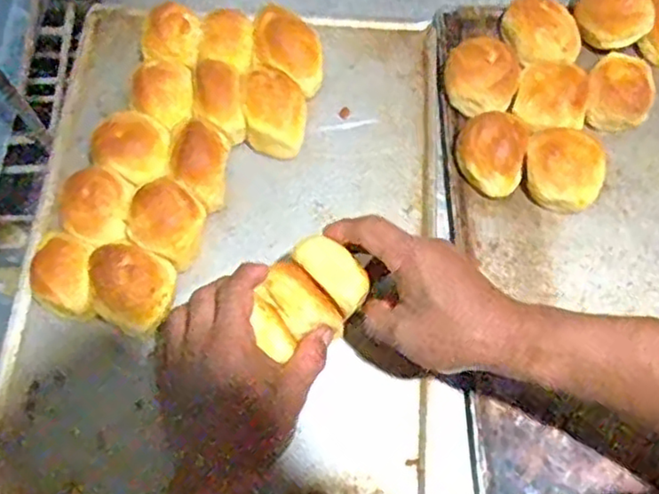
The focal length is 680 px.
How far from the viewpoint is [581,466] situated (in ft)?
1.612

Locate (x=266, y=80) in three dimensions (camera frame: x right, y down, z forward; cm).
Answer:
(-5.2, -13.9, 56.6)

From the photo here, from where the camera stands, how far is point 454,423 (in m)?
0.513

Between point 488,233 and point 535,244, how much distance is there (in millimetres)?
40

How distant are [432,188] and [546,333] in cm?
19.9

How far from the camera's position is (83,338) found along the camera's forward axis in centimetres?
52.9

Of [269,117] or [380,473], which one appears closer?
[380,473]

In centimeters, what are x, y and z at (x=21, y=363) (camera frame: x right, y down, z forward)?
(-23.5, 8.9, 51.8)

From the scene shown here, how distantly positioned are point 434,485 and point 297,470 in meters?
0.102

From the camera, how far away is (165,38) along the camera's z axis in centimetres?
59.7

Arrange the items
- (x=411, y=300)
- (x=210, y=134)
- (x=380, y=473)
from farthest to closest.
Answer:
(x=210, y=134)
(x=380, y=473)
(x=411, y=300)

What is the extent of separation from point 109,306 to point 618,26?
48.9cm

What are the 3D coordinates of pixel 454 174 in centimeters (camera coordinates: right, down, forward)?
(10.8, -6.3, 58.6)

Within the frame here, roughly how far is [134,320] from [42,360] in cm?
8.6

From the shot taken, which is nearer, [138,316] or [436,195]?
[138,316]

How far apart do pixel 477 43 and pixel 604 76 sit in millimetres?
113

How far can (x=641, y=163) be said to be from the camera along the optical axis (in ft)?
1.919

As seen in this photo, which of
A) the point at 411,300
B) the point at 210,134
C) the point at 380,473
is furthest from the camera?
the point at 210,134

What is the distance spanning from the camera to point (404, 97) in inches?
23.89

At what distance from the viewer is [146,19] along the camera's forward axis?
61.1 cm

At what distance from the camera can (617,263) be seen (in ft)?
1.833

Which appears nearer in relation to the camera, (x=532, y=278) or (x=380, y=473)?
(x=380, y=473)

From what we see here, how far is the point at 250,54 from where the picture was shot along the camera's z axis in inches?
23.43
